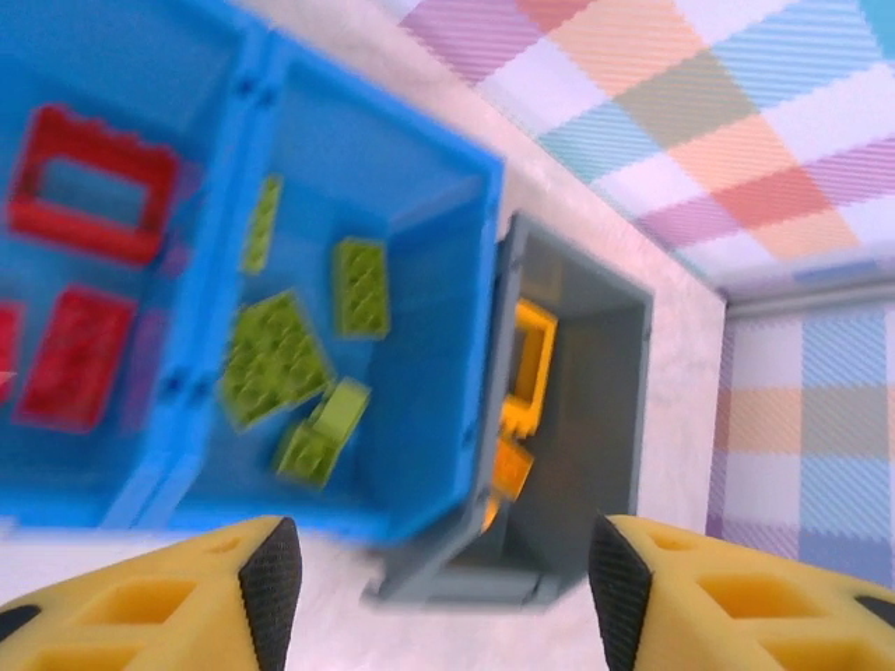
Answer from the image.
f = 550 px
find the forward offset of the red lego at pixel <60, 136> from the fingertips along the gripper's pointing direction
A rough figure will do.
~22 cm
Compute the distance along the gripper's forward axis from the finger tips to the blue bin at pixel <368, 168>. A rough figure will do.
~28 cm
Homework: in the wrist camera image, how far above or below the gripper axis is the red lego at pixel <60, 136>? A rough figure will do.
up: 4 cm
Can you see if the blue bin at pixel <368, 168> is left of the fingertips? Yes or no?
yes
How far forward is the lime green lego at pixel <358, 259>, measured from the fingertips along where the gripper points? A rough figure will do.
~29 cm
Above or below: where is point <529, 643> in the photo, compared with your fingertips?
below
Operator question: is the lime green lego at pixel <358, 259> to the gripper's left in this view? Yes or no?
yes
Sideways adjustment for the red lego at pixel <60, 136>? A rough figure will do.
left: 19 cm
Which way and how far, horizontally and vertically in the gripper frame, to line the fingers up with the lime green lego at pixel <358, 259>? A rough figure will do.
left: 5 cm, then down: 4 cm
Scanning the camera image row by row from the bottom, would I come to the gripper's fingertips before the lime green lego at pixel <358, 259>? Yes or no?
yes
